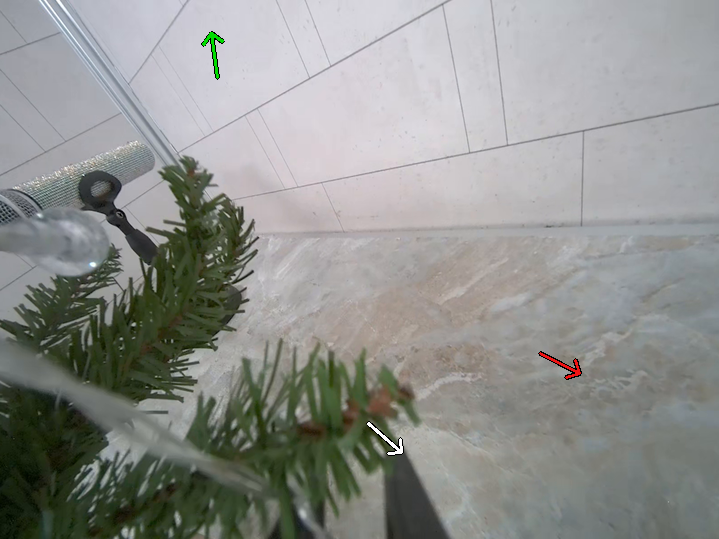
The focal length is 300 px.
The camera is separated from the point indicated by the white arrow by 0.087 metres.
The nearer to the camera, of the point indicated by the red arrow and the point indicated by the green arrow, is the point indicated by the red arrow.
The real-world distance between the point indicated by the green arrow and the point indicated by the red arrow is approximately 0.528 metres.
